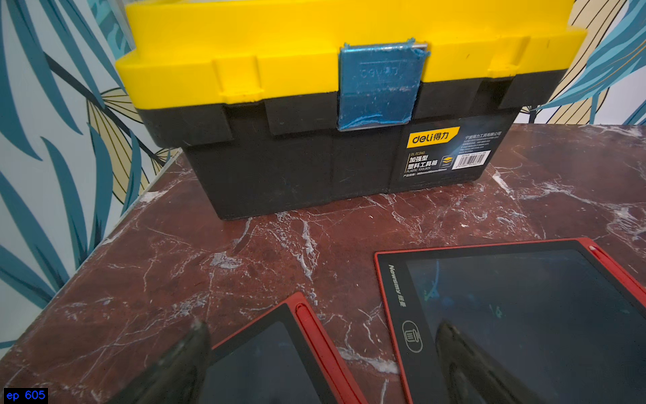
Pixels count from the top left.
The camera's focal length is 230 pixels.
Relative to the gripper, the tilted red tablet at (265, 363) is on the left.
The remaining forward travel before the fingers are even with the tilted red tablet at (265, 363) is 3.3 centimeters.
